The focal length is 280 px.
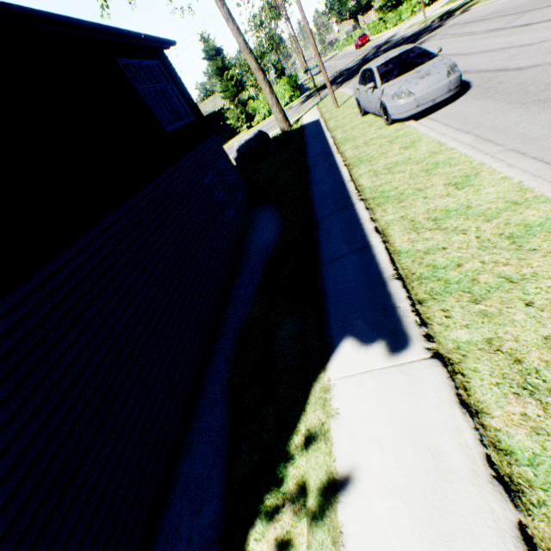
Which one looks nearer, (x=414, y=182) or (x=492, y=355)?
(x=492, y=355)

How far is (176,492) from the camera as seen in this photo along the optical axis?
4230 millimetres

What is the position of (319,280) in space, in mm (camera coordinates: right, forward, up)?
(729, 4531, -78)

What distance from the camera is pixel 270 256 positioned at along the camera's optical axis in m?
6.80

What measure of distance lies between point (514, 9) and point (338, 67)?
1290 inches

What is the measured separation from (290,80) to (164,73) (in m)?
27.5

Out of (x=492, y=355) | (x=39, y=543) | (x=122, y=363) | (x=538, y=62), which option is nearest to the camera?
(x=492, y=355)

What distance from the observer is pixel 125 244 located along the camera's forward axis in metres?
5.43

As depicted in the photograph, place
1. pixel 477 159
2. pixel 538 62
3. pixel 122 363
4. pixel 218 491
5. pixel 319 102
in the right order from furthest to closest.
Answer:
1. pixel 319 102
2. pixel 538 62
3. pixel 477 159
4. pixel 122 363
5. pixel 218 491

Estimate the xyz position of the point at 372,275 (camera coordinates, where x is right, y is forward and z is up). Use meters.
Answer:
(1.40, 3.98, -0.01)

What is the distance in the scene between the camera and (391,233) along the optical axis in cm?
448

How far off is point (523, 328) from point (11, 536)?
5.36 metres

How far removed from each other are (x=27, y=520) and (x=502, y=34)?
681 inches

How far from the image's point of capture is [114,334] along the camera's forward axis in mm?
4543

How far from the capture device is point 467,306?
2893mm

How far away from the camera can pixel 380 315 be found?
338 cm

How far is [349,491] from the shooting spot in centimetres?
224

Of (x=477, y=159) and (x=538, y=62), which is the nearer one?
(x=477, y=159)

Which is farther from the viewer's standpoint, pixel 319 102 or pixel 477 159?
pixel 319 102

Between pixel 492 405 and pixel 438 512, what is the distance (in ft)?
2.94

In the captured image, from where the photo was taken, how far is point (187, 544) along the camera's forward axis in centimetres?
361

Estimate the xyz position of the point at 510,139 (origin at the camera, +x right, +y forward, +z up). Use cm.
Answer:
(422, 494, 243)

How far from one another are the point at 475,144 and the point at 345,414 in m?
5.81
